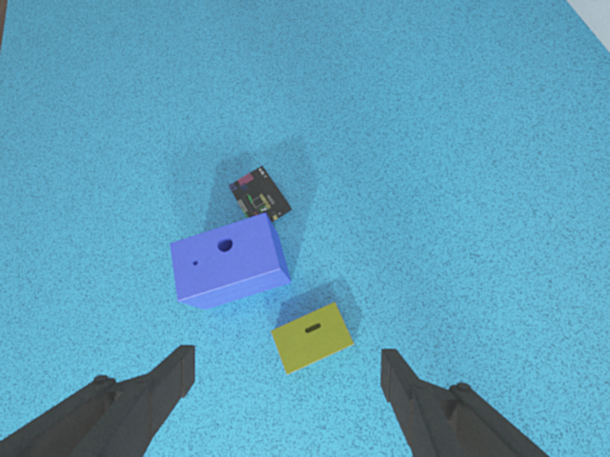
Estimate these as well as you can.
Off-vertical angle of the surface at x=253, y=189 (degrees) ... 81
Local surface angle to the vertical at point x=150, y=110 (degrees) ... 90
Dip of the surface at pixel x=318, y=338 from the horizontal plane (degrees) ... 0
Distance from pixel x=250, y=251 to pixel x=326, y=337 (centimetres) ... 11.7
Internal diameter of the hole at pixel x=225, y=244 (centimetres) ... 1.6
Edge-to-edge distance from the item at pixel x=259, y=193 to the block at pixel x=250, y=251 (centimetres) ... 1.2
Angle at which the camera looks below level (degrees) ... 68
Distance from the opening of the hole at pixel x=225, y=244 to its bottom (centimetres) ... 3.0
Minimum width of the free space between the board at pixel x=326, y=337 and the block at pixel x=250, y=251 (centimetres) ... 4.3
